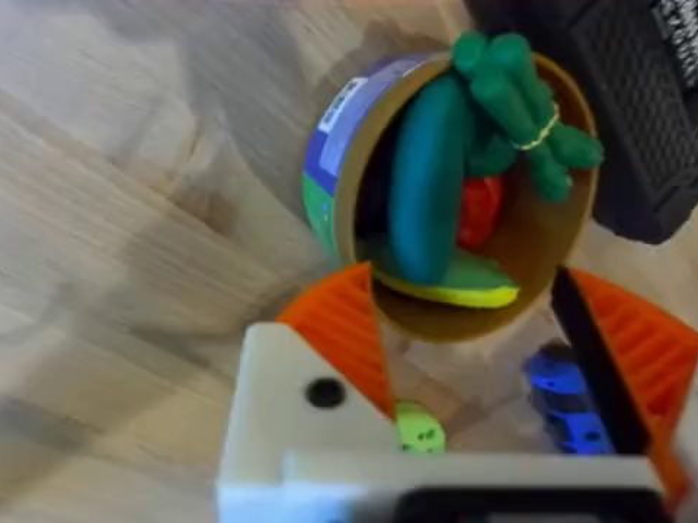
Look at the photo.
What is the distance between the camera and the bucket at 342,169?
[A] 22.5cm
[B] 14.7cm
[A]
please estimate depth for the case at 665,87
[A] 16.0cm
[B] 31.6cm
[B]
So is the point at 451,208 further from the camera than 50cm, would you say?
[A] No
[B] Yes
[A]
